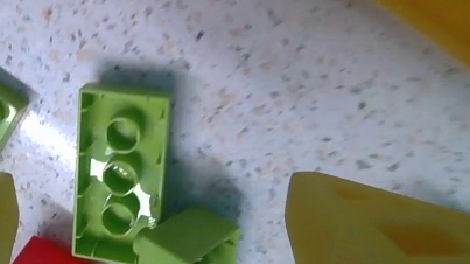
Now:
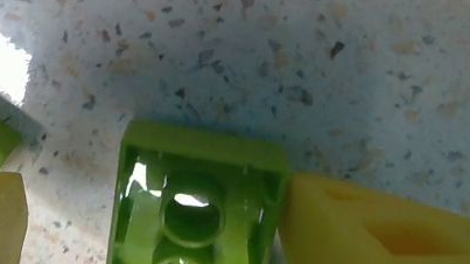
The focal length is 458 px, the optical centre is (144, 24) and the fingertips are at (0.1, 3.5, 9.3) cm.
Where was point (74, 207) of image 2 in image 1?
[60, 146]
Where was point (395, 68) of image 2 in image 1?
[233, 44]
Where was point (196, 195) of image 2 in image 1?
[126, 123]
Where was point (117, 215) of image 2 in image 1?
[79, 137]
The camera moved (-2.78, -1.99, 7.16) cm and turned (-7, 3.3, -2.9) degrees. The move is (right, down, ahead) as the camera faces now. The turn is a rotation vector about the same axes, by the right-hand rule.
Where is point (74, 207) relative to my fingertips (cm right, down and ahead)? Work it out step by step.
In image 1: (60, 146)
Lens distortion: small
With the camera's turn undone = (60, 146) rotated by (7, -3.3, 2.9) degrees = (30, 84)
Shift in y = 84 - 207 = -123 px
Pixels from centre = 84 - 24 = 60 px
Depth = (focal length * move down - pixels from centre * move ahead) / shift = (458 * (-1.99) - 60 * 7.16) / (-123) = (-911.42 - 429.6) / (-123) = -1341.02 / (-123) = 10.9 cm
Right of the camera = (x - centre x) * depth / focal length = (74 - 144) * 10.9 / 458 = -1.7 cm
Down from the camera = (y - centre y) * depth / focal length = (207 - 24) * 10.9 / 458 = 4.4 cm
From the fingertips = (right, down, depth) - fingertips = (-1.7, 4.4, 10.9) - (0.1, 3.5, 9.3) = (-1.8, 0.9, 1.6) cm
Between the fingers? maybe
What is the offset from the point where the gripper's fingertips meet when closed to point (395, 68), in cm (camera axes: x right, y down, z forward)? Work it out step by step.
In image 1: (233, 44)
Lens distortion: small
With the camera's turn undone = (233, 44) rotated by (7, -3.3, 2.9) degrees = (206, -8)
Shift in x = 206 - 395 = -189 px
Pixels from centre = 206 - 144 = 62 px
Depth = (focal length * move right - pixels from centre * move ahead) / shift = (458 * (-2.78) - 62 * 7.16) / (-189) = (-1273.24 - 443.92) / (-189) = -1717.16 / (-189) = 9.1 cm
Right of the camera = (x - centre x) * depth / focal length = (395 - 144) * 9.1 / 458 = 5.0 cm
Down from the camera = (y - centre y) * depth / focal length = (68 - 24) * 9.1 / 458 = 0.9 cm
From the fingertips = (right, down, depth) - fingertips = (5.0, 0.9, 9.1) - (0.1, 3.5, 9.3) = (4.9, -2.6, -0.2) cm
Between the fingers? no
